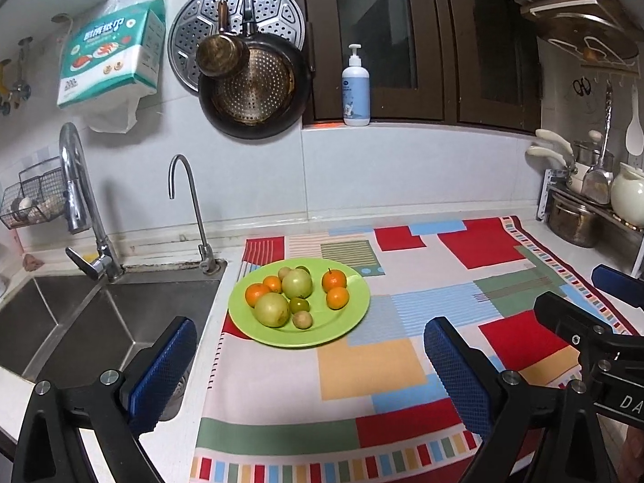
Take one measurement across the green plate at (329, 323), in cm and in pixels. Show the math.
Physical size ≈ 21.6 cm
Opposite edges: (228, 302), (369, 302)
Size in pixels = 369 - 228 = 141 px
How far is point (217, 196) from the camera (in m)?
0.60
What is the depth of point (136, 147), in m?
0.53
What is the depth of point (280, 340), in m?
0.34
